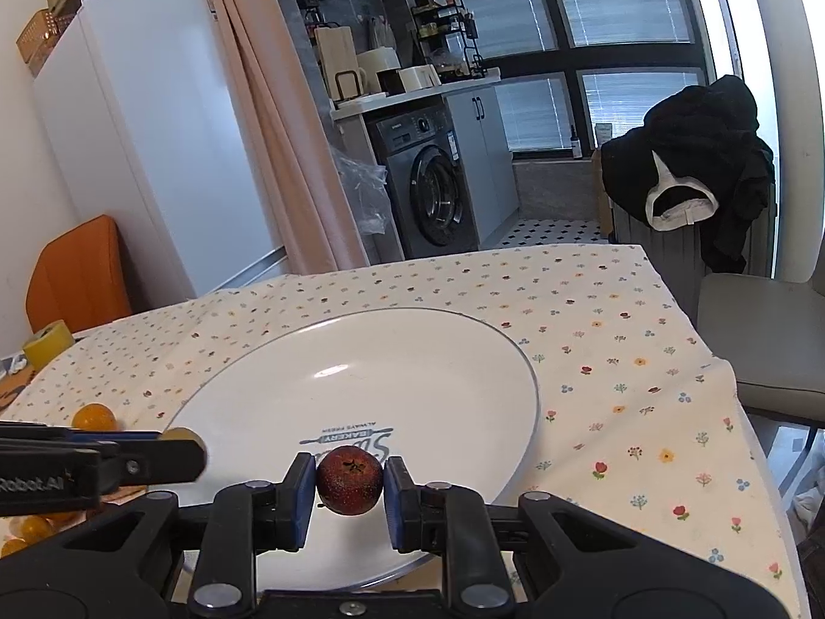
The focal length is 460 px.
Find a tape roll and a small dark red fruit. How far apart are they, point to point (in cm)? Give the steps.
Tape roll: pixel (49, 344), depth ~ 54.0 cm
Small dark red fruit: pixel (350, 481), depth ~ 12.6 cm
Difference in the image plane ~ 43.3 cm
Depth difference = 54.0 - 12.6 = 41.4 cm
Total distance = sqrt(difference in the image plane**2 + depth difference**2) = sqrt(43.3**2 + 41.4**2) = 59.9 cm
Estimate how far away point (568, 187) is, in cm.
225.8
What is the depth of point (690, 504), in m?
0.150
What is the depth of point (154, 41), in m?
0.839
